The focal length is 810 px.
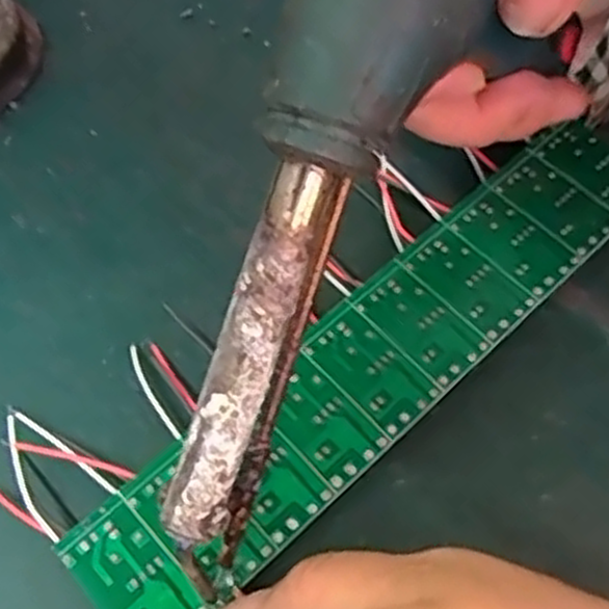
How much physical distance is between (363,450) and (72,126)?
16.2cm

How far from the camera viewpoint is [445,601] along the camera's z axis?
14.4 centimetres

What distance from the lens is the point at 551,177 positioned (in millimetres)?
255

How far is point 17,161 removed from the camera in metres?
0.280

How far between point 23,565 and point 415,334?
0.395 feet

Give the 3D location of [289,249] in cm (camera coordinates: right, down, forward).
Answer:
(-0.3, -1.1, 16.3)

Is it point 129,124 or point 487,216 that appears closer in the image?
point 487,216

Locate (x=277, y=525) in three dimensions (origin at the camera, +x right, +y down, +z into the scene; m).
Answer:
(-0.007, 0.054, 0.202)

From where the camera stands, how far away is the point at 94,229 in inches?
10.48

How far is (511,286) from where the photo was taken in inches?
9.29

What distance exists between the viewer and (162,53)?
0.309 metres

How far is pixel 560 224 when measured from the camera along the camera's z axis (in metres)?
0.247

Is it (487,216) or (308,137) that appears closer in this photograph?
(308,137)

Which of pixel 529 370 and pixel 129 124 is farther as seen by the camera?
pixel 129 124

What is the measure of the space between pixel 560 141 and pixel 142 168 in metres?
0.139

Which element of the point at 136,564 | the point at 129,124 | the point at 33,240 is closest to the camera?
the point at 136,564

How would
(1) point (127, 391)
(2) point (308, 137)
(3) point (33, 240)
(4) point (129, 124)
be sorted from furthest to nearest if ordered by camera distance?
(4) point (129, 124) → (3) point (33, 240) → (1) point (127, 391) → (2) point (308, 137)

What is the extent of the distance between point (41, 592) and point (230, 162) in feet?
0.474

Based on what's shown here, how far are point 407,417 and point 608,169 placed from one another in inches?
4.20

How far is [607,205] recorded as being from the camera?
0.821ft

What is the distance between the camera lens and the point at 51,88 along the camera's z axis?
0.301 meters

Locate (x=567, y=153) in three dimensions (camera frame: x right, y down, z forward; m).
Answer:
(0.083, -0.048, 0.260)

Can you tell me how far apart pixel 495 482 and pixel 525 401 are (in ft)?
0.087
